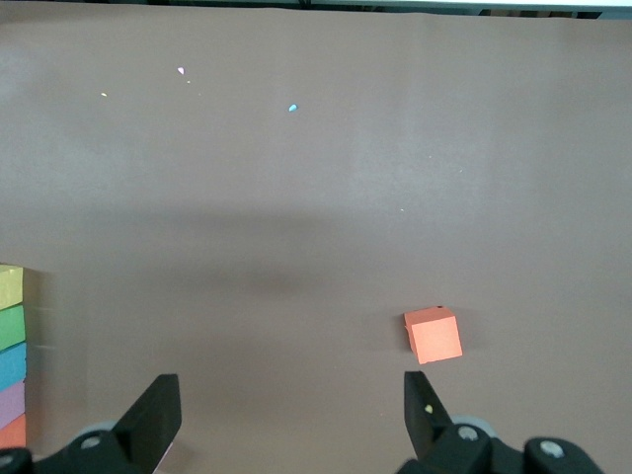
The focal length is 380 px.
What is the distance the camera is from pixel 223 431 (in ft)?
2.066

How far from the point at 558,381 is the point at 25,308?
0.864 metres

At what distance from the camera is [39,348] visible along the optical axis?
632 millimetres

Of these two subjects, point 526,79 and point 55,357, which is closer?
point 526,79

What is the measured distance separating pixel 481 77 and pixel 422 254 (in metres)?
0.268

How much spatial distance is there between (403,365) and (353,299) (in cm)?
13.3

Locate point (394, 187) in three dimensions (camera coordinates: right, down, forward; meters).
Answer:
(0.113, -0.076, 0.568)

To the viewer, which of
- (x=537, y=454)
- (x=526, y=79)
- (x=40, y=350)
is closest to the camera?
(x=537, y=454)

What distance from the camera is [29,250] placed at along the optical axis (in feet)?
2.012

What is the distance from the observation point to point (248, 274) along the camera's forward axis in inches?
23.46

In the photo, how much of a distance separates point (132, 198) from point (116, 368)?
0.284 m

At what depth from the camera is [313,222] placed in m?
0.581

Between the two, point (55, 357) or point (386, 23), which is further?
point (55, 357)

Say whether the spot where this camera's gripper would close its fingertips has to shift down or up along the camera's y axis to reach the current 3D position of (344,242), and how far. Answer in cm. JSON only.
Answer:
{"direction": "up", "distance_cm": 5.4}

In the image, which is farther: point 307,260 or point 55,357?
point 55,357

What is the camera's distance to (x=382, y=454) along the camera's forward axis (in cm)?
61.8

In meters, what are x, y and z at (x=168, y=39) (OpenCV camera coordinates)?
(-0.222, -0.296, 0.561)

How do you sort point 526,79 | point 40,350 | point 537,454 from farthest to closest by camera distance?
point 40,350
point 526,79
point 537,454

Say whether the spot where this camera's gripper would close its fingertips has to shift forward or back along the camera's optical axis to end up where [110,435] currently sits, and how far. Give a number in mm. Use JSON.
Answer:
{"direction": "back", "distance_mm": 56}

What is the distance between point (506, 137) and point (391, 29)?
0.227 m

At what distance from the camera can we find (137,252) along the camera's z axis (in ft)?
1.977

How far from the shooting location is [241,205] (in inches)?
23.00

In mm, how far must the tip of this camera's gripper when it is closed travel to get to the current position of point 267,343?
461

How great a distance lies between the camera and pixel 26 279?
61.9 centimetres

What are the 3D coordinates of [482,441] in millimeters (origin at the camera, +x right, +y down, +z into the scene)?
(43, 54, 100)

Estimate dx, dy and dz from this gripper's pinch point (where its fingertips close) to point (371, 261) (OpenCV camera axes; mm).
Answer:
(92, -25, 419)

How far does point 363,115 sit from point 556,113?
0.275 metres
